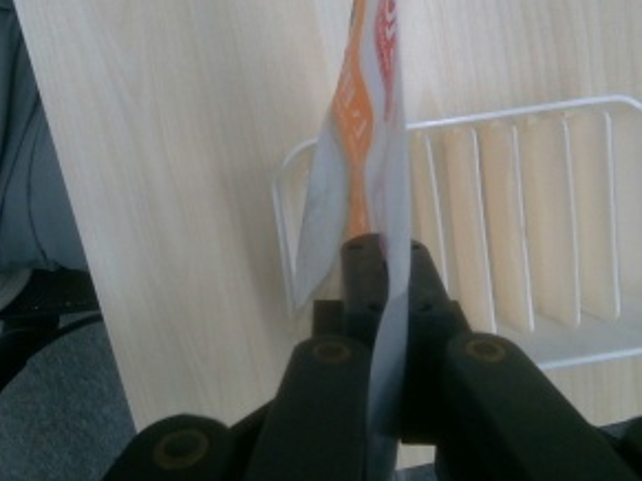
From the lens, the surface at x=186, y=144 is about 32.9cm away.
Along the camera's viewing axis, the surface at x=426, y=3 is 31.4cm out.
Of the two, the surface at x=7, y=327 and the surface at x=155, y=345, the farther is the surface at x=7, y=327.
In camera coordinates, the surface at x=140, y=261 has a depth of 34.0cm.
Of the surface at x=431, y=349 and the surface at x=351, y=411, nearest the camera position is the surface at x=351, y=411.
A straight line from the surface at x=426, y=3 to the surface at x=351, y=411 would be 31.7cm long.
